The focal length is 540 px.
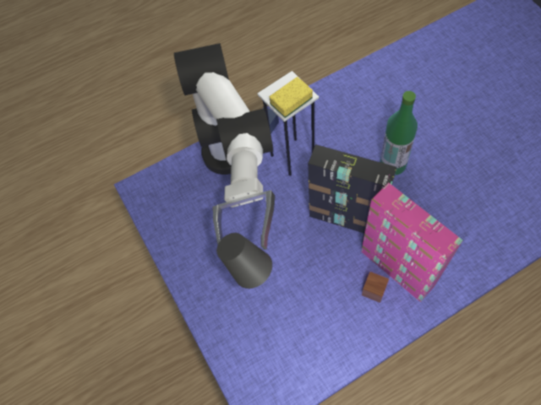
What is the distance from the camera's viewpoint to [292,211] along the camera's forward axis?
145.1cm

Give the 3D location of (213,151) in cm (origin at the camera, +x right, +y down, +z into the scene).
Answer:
(-15.4, -13.8, 147.1)

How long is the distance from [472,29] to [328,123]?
58.8 centimetres

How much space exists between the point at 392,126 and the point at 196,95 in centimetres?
47.8

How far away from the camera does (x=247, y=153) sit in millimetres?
1158

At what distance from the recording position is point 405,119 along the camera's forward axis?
1.28 metres

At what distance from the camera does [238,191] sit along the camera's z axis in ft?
3.65

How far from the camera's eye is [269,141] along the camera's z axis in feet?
3.90

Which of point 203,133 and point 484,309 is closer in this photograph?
point 203,133

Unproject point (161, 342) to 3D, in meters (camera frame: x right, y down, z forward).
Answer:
(-0.407, 0.521, 2.038)

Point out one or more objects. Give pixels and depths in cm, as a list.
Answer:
- cup (244, 261): 99.6 cm
- bottle (400, 134): 130.8 cm
- cube (374, 287): 128.6 cm
- box (344, 186): 122.5 cm

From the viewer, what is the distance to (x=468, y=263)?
4.413ft

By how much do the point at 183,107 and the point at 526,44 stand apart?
1.49 m

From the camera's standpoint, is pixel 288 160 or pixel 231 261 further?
pixel 288 160

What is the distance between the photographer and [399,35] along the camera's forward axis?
263.4cm

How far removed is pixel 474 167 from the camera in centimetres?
146.9

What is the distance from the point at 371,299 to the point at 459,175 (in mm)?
438

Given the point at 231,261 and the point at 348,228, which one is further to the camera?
the point at 348,228
